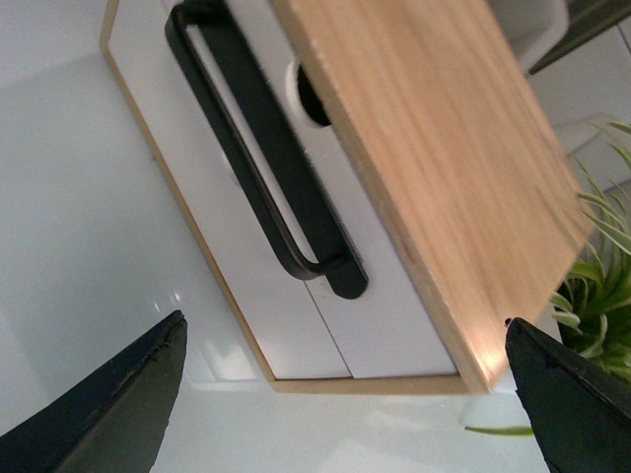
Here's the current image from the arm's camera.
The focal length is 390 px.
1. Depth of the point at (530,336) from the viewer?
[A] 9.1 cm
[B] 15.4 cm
[A] 9.1 cm
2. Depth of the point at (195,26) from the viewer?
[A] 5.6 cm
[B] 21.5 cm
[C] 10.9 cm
[B] 21.5 cm
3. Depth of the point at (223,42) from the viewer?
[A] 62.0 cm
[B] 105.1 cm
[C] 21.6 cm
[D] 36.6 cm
[C] 21.6 cm
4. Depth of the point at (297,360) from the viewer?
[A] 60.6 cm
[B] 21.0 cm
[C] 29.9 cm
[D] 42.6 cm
[C] 29.9 cm
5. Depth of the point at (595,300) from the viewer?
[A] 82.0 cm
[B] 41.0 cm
[B] 41.0 cm
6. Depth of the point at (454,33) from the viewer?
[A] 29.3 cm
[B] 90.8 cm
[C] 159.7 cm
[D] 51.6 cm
[A] 29.3 cm
